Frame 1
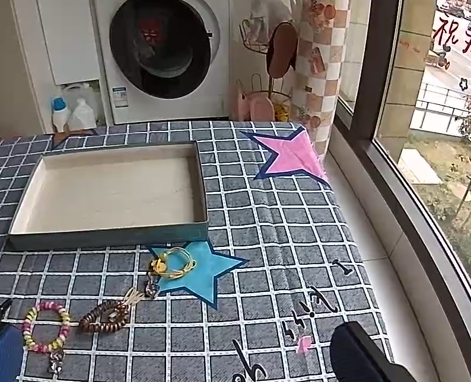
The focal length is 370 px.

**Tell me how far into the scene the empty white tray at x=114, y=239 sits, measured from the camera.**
~0.471 m

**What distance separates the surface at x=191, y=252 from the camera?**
~0.475 m

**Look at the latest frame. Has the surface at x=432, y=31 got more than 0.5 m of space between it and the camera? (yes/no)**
yes

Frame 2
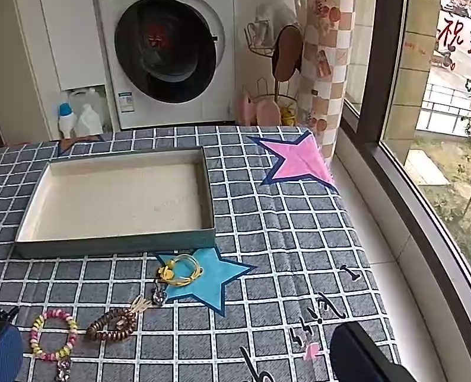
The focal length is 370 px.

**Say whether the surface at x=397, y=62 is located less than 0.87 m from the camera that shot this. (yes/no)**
no

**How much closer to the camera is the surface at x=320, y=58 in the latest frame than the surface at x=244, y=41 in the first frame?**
0.351 m

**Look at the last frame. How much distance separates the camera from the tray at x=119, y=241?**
~0.467 m

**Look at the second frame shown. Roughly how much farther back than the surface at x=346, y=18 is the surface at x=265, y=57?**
~0.529 m

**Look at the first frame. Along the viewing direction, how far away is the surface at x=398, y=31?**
~1.159 m

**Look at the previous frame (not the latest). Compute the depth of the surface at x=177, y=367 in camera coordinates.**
~0.347 m

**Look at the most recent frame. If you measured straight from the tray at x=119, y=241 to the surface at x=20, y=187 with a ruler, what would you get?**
~0.276 m

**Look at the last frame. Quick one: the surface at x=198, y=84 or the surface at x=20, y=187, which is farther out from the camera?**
the surface at x=198, y=84

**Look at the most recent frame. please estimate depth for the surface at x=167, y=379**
~0.338 m

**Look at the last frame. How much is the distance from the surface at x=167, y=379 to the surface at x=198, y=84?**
~1.326 m

